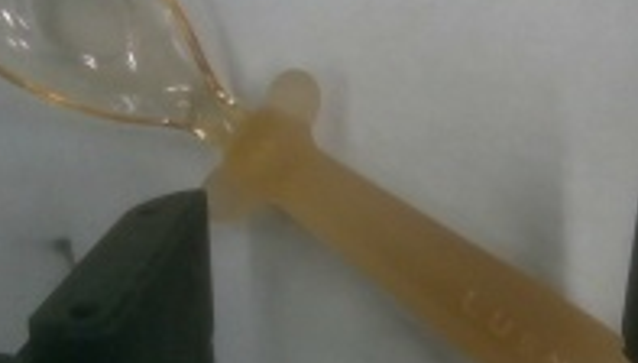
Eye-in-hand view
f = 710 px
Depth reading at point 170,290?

7.6cm

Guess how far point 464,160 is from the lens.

12.1cm

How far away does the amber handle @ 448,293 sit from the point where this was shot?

11.5cm

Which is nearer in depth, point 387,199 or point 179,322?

point 179,322

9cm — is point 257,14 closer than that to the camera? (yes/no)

no

